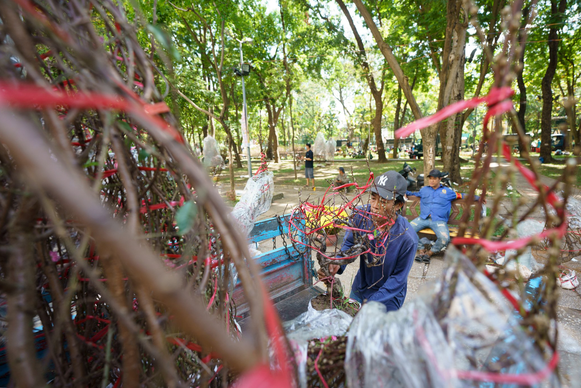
How far back is the gray baseball cap seen at 388,185 relative to point 455,302, as seen by the camera in feet? -> approximately 4 feet
How far back is the metal chain seen at 283,238 relative to point 179,308, as seen by the camera in feet? -> approximately 5 feet
How far back is point 287,253 relative to point 22,144, as seen by the camera in feet? -> approximately 5 feet
How distant is the plastic wrapping on plant seen at 253,201 from the gray baseball cap seen at 388,185 in feet? -> approximately 3 feet
does the camera sit more than 20 feet from the plastic wrapping on plant seen at 253,201 -> no
